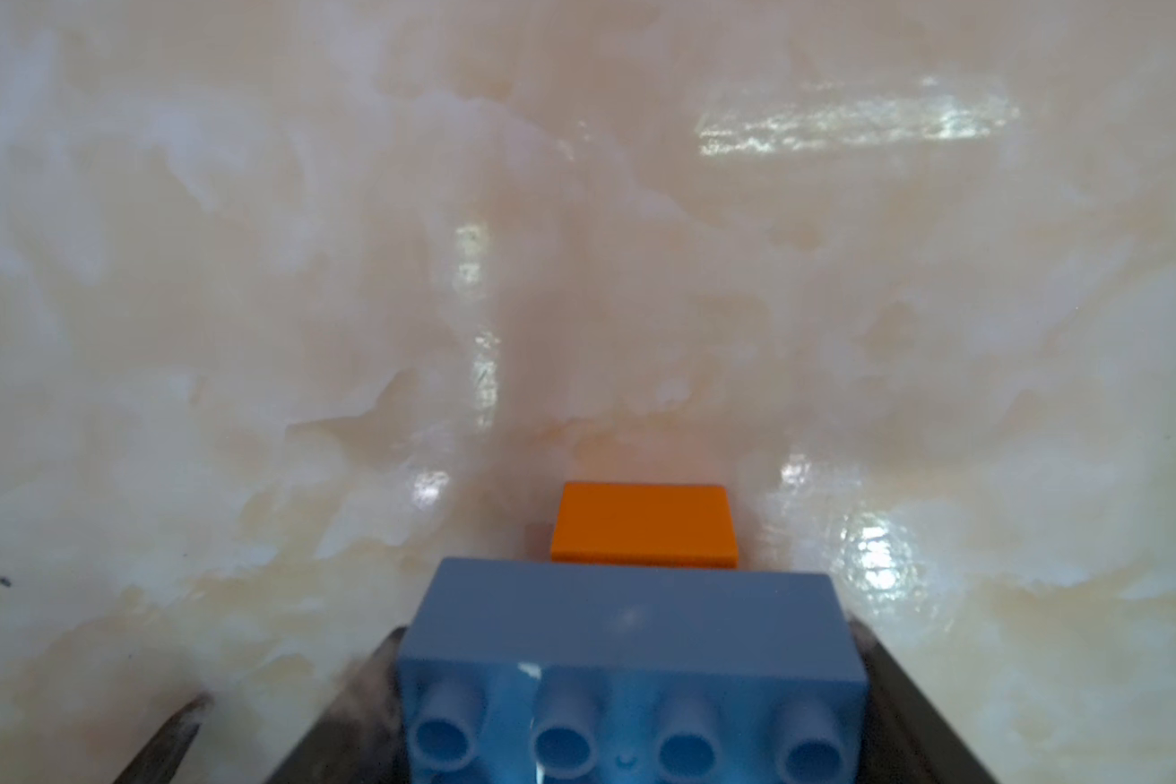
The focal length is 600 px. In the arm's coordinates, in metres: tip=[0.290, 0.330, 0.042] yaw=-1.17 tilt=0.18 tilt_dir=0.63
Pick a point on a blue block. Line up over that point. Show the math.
Blue block: pixel (631, 710)
Going straight down, the gripper lands at: (616, 674)
Offset right in the image: about 0.002 m
Offset up in the image: about 0.013 m (measured parallel to the ground, though from here the point appears below the landing spot)
Image right, in the arm's axes = (cos(yaw), sin(yaw)) = (cos(-1.17), sin(-1.17)) = (0.390, -0.921)
Image up, in the arm's axes = (-sin(yaw), cos(yaw)) = (0.921, 0.390)
Move = offset right * image right + offset up * image up = 0.002 * (0.390, -0.921) + 0.013 * (0.921, 0.390) = (0.013, 0.003) m
Target = tip + move = (0.290, 0.330) + (0.013, 0.003) = (0.303, 0.333) m
Distance to move = sqrt(0.013^2 + 0.003^2) = 0.013 m
Lined up before the move (within 0.02 m)? 0.013 < 0.02, so yes
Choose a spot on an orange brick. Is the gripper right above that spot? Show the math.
Orange brick: pixel (613, 512)
Going straight down, the gripper lands at: (616, 674)
Offset right in the image: about -0.001 m
Offset up in the image: about 0.015 m
Image right, in the arm's axes = (cos(yaw), sin(yaw)) = (cos(-1.17), sin(-1.17)) = (0.390, -0.921)
Image up, in the arm's axes = (-sin(yaw), cos(yaw)) = (0.921, 0.390)
Move = offset right * image right + offset up * image up = -0.001 * (0.390, -0.921) + 0.015 * (0.921, 0.390) = (0.013, 0.007) m
Target = tip + move = (0.290, 0.330) + (0.013, 0.007) = (0.303, 0.337) m
Distance to move = sqrt(0.013^2 + 0.007^2) = 0.015 m
Lined up (within 0.02 m)? 0.015 < 0.02, so yes
